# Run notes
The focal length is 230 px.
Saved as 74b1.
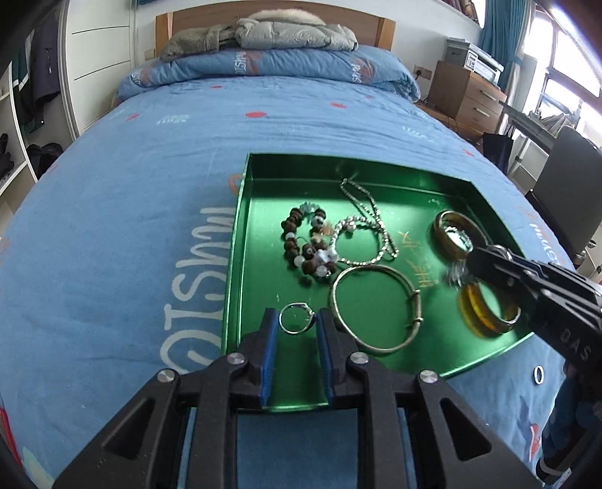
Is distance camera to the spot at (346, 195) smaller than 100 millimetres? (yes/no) No
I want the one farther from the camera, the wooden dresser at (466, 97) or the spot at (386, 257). The wooden dresser at (466, 97)
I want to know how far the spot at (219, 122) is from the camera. 355 millimetres
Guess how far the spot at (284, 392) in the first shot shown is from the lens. 115 millimetres
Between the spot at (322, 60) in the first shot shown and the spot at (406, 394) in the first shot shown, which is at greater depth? The spot at (322, 60) in the first shot shown
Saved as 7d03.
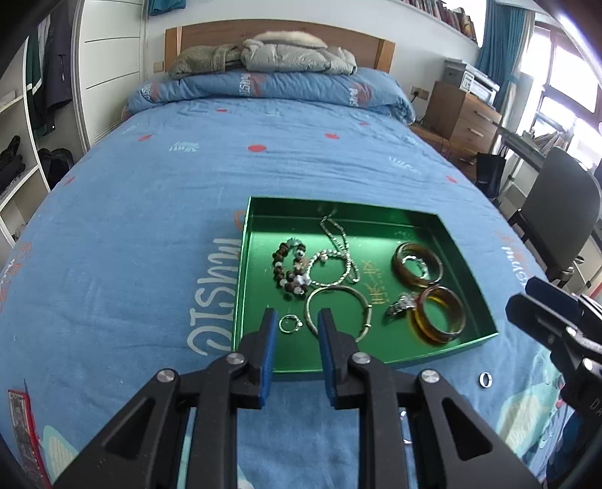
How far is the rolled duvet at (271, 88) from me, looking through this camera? 881 millimetres
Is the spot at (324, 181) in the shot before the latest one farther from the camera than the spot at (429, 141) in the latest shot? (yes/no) No
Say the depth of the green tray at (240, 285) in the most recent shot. 218 millimetres
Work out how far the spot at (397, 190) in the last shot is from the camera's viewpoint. 438 millimetres
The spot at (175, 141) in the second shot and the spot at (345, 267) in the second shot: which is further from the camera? The spot at (175, 141) in the second shot
